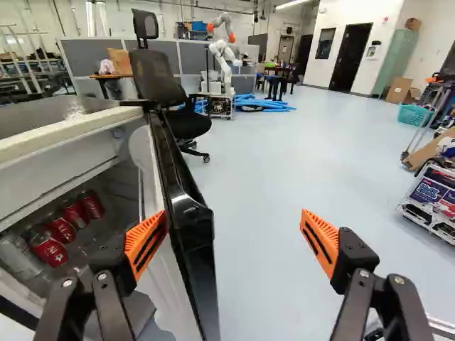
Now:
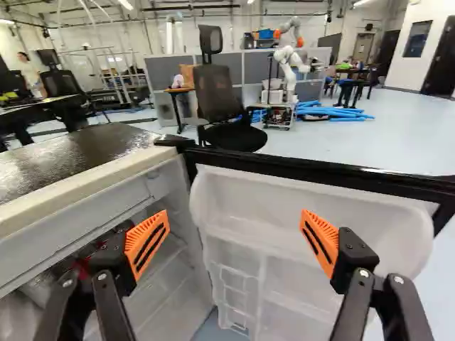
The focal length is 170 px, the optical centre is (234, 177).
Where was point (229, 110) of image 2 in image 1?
[172, 97]
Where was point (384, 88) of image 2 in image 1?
[303, 85]
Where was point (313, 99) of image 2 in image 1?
[248, 92]
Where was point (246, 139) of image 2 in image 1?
[192, 123]
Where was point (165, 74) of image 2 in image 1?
[89, 58]
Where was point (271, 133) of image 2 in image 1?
[214, 121]
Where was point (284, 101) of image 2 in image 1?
[222, 92]
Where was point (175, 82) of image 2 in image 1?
[103, 67]
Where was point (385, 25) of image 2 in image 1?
[301, 30]
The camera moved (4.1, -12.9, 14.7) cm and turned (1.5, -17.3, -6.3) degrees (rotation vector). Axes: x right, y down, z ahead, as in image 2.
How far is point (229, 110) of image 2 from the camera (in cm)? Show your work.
Same point in image 1: (172, 97)
Lens distortion: small
With the camera's turn undone = (172, 97) rotated by (-1.5, 17.3, 6.3) degrees = (234, 103)
Disparity in y = 103 - 110 = -7 px, too small to triangulate
Depth by eye ~ 153.9 cm
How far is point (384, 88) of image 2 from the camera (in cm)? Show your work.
Same point in image 1: (303, 85)
Lens distortion: small
With the camera's turn undone = (303, 85) rotated by (-1.5, 17.3, 6.3) degrees = (384, 85)
Disparity in y = 85 - 88 = -3 px, too small to triangulate
Depth by eye ~ 624.2 cm
